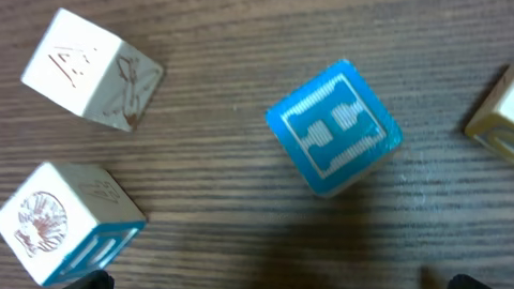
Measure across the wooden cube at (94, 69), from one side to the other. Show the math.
Real size ≈ 3.1 cm
Edges: (73, 112), (113, 35)
Size in the image = √((113 - 73)² + (112 - 35)²) = 87 px
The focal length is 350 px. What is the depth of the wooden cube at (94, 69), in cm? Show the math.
Depth = focal length · real size / size in the image = 350 · 3.1 / 87 = 12.5 cm
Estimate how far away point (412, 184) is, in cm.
12.6
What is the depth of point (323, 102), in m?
0.102
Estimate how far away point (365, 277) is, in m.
0.125
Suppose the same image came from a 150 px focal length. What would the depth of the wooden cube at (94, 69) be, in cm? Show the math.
Depth = focal length · real size / size in the image = 150 · 3.1 / 87 = 5.3 cm
